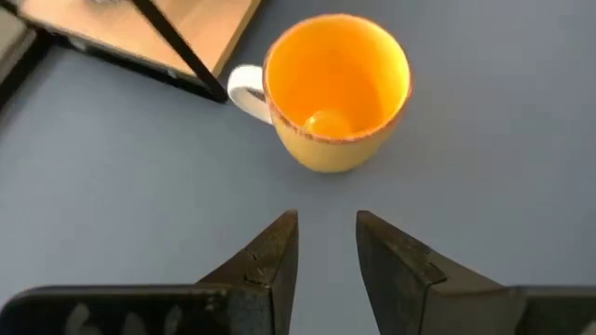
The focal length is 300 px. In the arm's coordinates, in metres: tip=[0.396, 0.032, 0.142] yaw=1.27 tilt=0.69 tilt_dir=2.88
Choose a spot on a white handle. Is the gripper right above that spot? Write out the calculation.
White handle: pixel (245, 82)
Going straight down, the gripper lands at: (319, 254)
Error right in the image ≈ -0.048 m
Error up in the image ≈ 0.100 m
Image right, in the arm's axes = (cos(yaw), sin(yaw)) = (cos(1.27), sin(1.27)) = (0.296, 0.955)
Image up, in the arm's axes = (-sin(yaw), cos(yaw)) = (-0.955, 0.296)
Move = error right · image right + error up · image up = -0.048 · (0.296, 0.955) + 0.100 · (-0.955, 0.296) = (-0.110, -0.016) m
New position = tip + move = (0.396, 0.032) + (-0.110, -0.016) = (0.286, 0.016) m
Distance to move = √((-0.110)² + (-0.016)²) = 0.111 m
Lined up (within 0.02 m)? 0.111 ≥ 0.02, so no
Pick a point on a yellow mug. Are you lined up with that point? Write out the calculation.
Yellow mug: pixel (331, 80)
Going straight down, the gripper lands at: (319, 254)
Error right in the image ≈ 0.010 m
Error up in the image ≈ 0.113 m
Image right, in the arm's axes = (cos(yaw), sin(yaw)) = (cos(1.27), sin(1.27)) = (0.296, 0.955)
Image up, in the arm's axes = (-sin(yaw), cos(yaw)) = (-0.955, 0.296)
Move = error right · image right + error up · image up = 0.010 · (0.296, 0.955) + 0.113 · (-0.955, 0.296) = (-0.105, 0.043) m
New position = tip + move = (0.396, 0.032) + (-0.105, 0.043) = (0.291, 0.075) m
Distance to move = √((-0.105)² + 0.043²) = 0.113 m
Lined up (within 0.02 m)? 0.113 ≥ 0.02, so no
